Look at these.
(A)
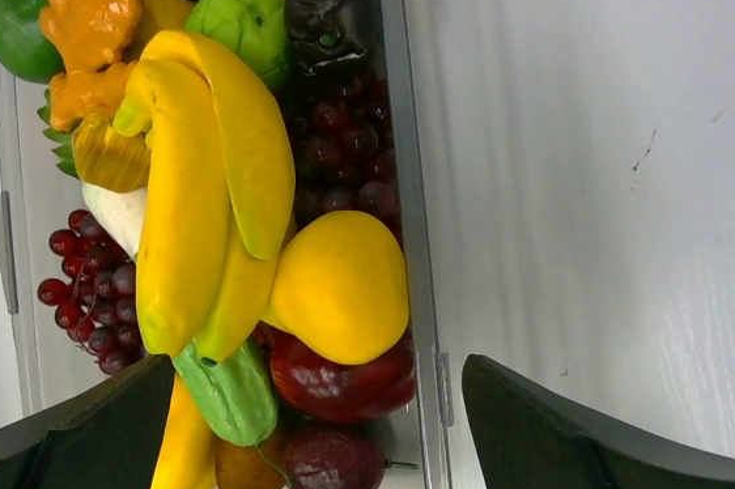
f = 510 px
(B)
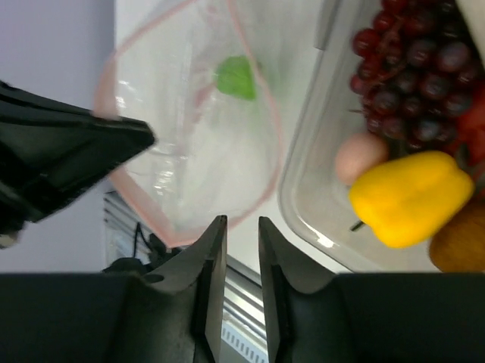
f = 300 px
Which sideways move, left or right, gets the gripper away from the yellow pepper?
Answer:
left
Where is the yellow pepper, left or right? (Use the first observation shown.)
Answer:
left
